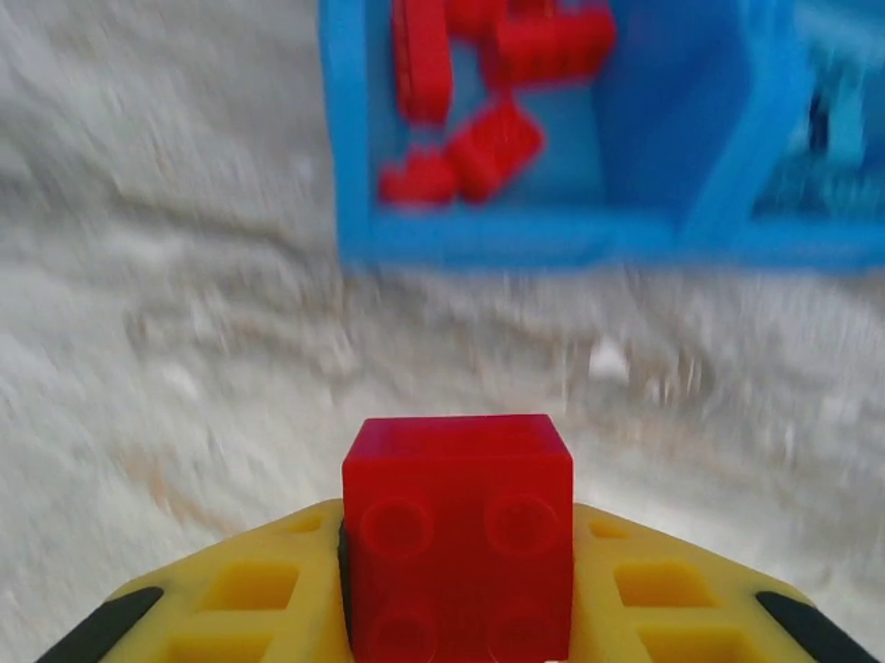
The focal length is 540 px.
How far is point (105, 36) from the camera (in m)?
0.265
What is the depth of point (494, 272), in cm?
27.2
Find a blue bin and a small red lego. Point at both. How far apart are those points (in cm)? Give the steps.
Blue bin: pixel (656, 165), depth ≈ 24.1 cm
Small red lego: pixel (495, 145), depth ≈ 26.0 cm
Difference across the image ≈ 7.2 cm
Depth difference = 26.0 - 24.1 = 1.9 cm
Straight-line distance = sqrt(difference across the image^2 + depth difference^2) = sqrt(7.2^2 + 1.9^2) = 7.4 cm
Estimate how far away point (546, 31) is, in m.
0.266
